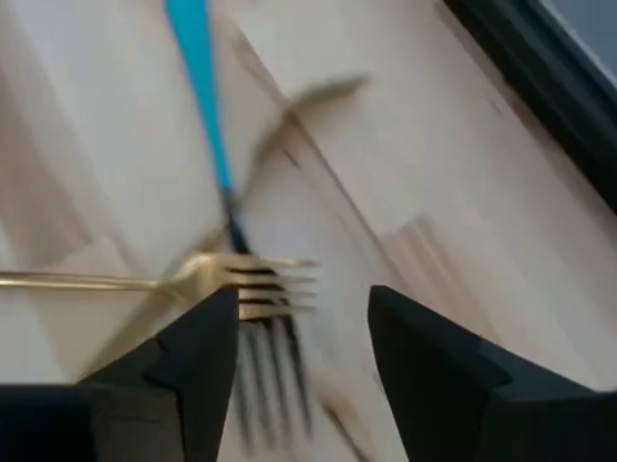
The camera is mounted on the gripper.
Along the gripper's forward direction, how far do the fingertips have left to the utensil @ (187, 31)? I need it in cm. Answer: That'd be 12.3 centimeters.
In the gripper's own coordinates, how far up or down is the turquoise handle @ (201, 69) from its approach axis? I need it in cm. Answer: It's 5.8 centimeters up.
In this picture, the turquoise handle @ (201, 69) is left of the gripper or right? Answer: Left, judging by the image.
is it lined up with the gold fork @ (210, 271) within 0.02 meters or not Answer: nope
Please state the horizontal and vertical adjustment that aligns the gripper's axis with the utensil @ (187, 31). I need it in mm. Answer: Shift 48 millimeters to the left and 76 millimeters up.
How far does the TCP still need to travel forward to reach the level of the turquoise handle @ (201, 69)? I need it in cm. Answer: Approximately 11.2 centimeters.
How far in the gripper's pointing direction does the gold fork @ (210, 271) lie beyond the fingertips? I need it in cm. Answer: 5.2 centimeters from the fingertips.
